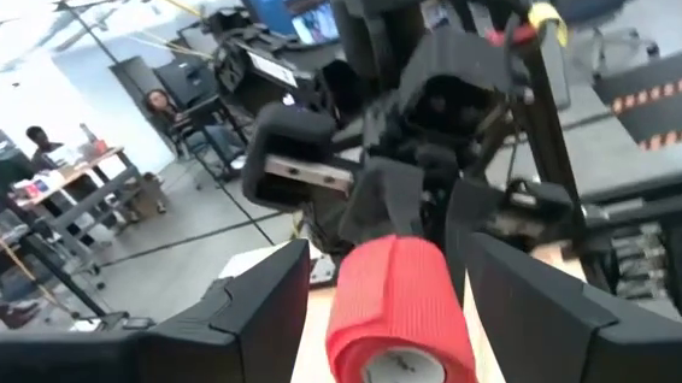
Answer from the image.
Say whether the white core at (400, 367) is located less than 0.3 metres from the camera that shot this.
yes
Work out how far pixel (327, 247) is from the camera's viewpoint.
The depth is 0.67 metres.
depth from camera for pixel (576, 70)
2.85 metres or so.
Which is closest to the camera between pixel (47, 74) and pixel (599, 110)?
Pixel (599, 110), it seems.
